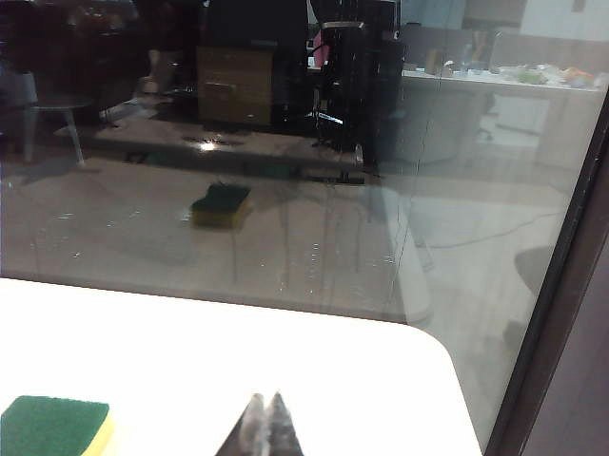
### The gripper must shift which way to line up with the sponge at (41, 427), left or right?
With the gripper as reference, the sponge at (41, 427) sits to the left.

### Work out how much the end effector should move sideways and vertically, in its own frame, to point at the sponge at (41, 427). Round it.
To line the gripper up with the sponge at (41, 427) in its own frame, it should move 7in left and 7in down.

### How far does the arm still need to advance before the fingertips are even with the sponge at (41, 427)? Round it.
The remaining forward travel before the fingers are even with the sponge at (41, 427) is 4in.

